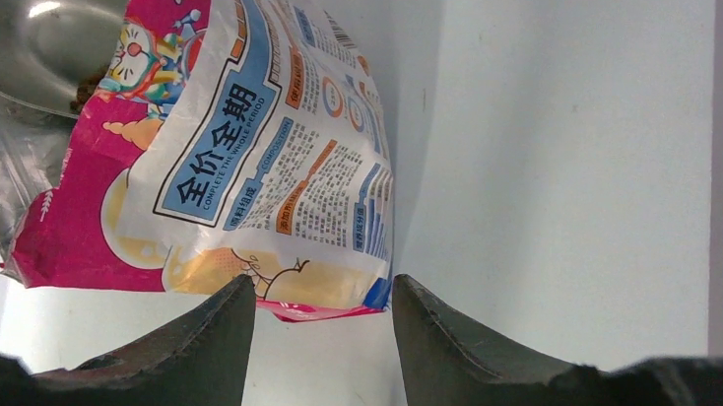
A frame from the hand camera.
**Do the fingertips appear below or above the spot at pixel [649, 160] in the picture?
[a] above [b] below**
b

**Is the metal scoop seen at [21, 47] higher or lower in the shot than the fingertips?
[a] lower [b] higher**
b

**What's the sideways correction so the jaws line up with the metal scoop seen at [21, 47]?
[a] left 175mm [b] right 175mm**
a

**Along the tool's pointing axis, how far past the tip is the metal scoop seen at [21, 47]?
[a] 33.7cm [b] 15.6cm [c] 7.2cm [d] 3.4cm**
b

